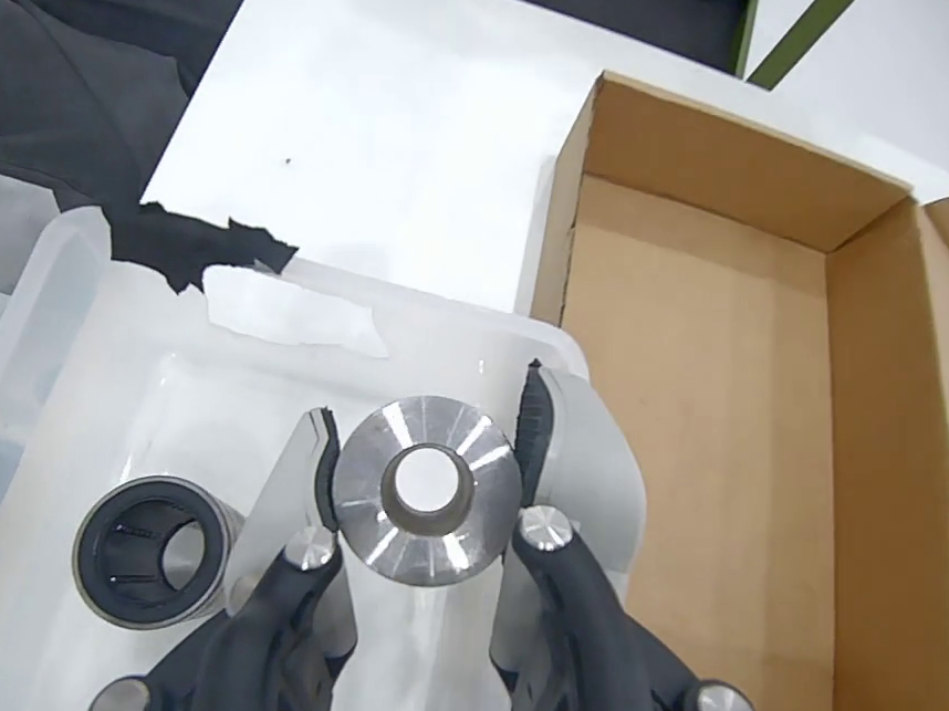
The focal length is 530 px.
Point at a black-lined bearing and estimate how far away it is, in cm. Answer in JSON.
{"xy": [145, 558], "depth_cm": 19.7}
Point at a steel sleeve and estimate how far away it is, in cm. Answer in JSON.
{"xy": [426, 506], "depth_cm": 10.9}
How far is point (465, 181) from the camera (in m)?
0.332
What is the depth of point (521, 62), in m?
0.368
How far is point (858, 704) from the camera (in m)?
0.260
